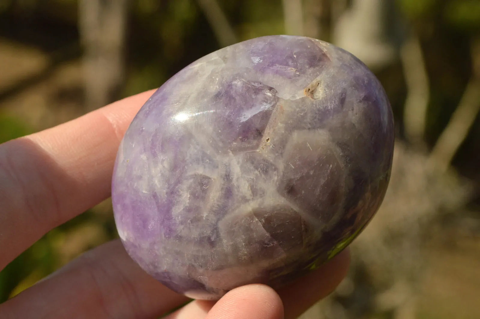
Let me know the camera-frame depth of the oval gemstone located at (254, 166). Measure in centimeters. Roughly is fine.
13 centimeters

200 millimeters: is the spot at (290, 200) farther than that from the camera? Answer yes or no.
No

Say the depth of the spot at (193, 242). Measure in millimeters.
136 millimeters

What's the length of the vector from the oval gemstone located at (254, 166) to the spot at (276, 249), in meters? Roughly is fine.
0.02 meters

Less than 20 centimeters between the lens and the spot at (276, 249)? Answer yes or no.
Yes

